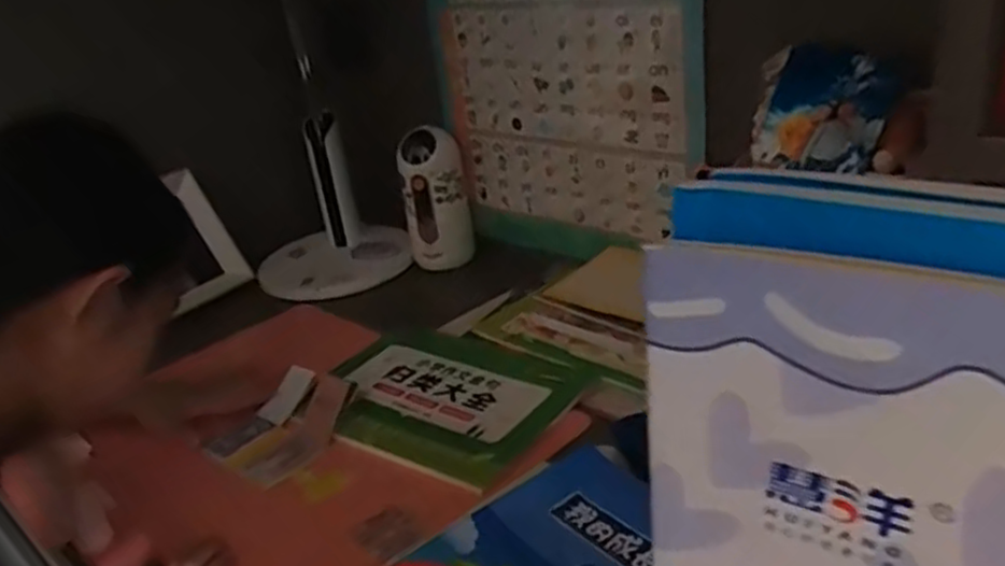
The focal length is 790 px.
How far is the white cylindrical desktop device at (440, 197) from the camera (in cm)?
103.0
